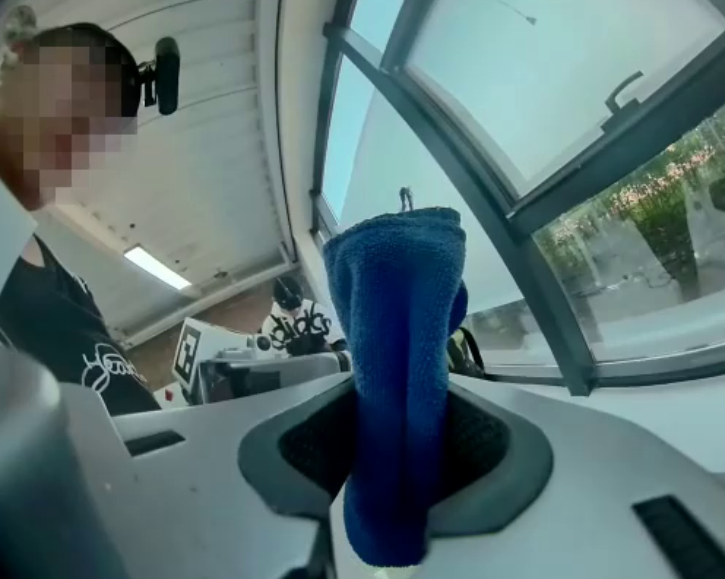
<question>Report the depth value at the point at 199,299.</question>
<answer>3432 mm</answer>
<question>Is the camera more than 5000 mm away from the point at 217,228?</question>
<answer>nope</answer>
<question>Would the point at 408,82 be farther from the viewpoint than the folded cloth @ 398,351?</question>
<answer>yep</answer>
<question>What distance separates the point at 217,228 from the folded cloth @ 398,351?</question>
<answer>3145 mm</answer>
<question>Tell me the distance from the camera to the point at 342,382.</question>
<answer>94 mm</answer>
